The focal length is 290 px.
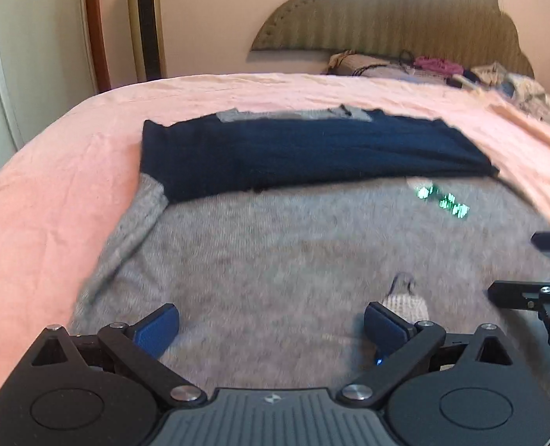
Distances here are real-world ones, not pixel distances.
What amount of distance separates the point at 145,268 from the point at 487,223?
0.255m

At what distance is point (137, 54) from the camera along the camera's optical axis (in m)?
0.899

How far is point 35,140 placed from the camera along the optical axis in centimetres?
33.9

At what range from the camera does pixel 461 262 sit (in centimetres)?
16.2

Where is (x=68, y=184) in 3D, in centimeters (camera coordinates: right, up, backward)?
(-20.0, 4.0, -23.1)

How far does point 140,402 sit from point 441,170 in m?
0.285

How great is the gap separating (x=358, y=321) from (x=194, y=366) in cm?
8.1

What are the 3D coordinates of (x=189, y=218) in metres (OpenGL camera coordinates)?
(-0.058, 0.004, -0.193)

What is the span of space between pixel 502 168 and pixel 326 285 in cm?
30.6

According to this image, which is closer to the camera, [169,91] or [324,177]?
[324,177]

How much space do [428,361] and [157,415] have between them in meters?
0.076

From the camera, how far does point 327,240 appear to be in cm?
17.8

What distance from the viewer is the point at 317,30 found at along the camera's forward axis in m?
1.142

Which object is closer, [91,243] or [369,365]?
[369,365]

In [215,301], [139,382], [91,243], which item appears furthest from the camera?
[91,243]

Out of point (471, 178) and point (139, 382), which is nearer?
point (139, 382)

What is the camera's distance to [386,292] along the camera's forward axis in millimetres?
146

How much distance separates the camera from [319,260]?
16.5 cm

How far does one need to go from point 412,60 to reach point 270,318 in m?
1.649

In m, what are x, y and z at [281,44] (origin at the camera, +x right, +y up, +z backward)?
(0.033, 0.821, -1.162)

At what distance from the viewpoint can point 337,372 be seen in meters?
0.114

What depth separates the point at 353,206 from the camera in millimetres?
207

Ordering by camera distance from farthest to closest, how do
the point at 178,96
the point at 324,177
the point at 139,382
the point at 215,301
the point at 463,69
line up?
the point at 463,69 > the point at 178,96 > the point at 324,177 > the point at 215,301 > the point at 139,382
